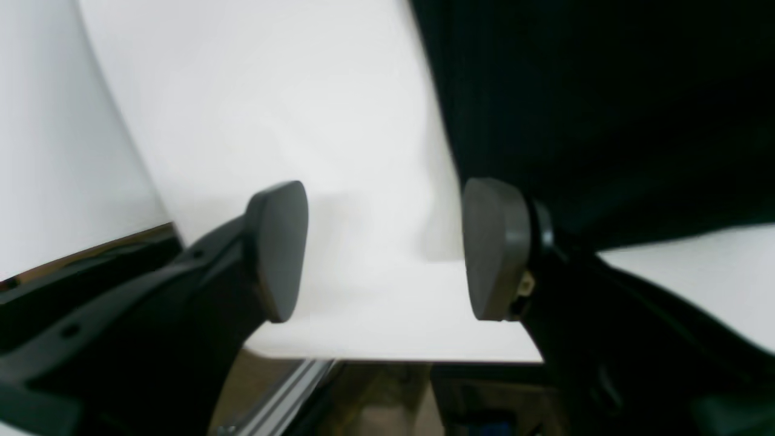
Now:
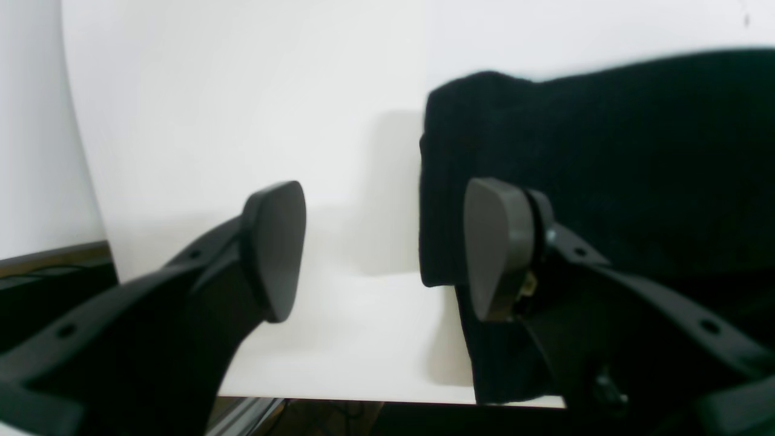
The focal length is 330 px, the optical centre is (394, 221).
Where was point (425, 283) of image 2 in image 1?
hidden
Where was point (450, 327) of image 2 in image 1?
hidden
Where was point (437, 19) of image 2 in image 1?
out of view
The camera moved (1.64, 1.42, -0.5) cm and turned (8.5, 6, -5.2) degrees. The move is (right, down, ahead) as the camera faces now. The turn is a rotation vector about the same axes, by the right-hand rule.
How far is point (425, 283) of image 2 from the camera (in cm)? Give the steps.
Same point in image 1: hidden, so can't triangulate
Depth by eye: about 18.9 cm
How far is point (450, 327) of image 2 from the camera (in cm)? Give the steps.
Same point in image 1: hidden, so can't triangulate
Depth by eye: about 19.3 cm
